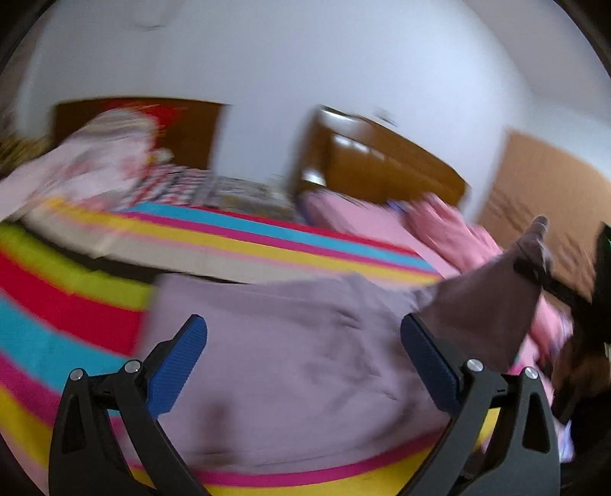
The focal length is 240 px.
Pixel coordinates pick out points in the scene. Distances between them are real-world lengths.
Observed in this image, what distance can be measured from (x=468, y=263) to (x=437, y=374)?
1207mm

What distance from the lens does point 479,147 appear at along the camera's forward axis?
1.935m

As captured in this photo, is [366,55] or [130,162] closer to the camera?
[130,162]

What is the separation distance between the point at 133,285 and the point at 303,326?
21.9 centimetres

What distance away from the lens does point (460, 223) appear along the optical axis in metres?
1.164

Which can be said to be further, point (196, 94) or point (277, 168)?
point (277, 168)

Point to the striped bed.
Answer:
(65, 301)

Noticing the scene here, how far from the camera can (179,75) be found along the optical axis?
103.8cm

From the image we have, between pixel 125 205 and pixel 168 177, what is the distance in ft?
1.537

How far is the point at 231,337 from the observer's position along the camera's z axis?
0.711 feet

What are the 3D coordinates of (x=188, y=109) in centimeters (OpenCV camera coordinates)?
(-72.8, -90.0, 116.1)

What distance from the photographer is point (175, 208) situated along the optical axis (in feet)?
1.510

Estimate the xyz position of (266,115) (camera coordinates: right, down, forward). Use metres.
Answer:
(-0.249, -0.904, 1.366)

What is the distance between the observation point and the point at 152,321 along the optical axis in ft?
0.638

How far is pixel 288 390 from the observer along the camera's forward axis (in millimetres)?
181

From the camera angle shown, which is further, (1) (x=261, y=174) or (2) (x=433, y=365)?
(1) (x=261, y=174)

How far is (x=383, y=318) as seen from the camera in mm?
321

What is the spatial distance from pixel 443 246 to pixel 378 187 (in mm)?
742
